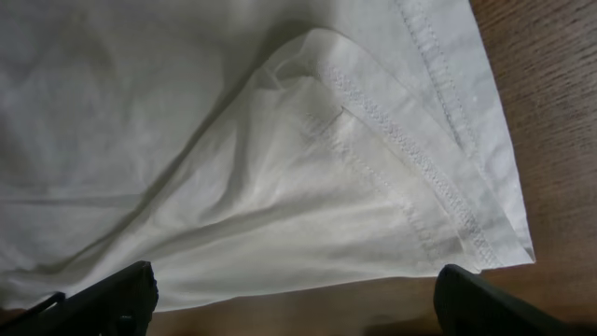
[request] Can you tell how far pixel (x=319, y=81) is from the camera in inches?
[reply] 5.3
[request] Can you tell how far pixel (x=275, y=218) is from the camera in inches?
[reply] 8.0
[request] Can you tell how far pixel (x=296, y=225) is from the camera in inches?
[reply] 7.9
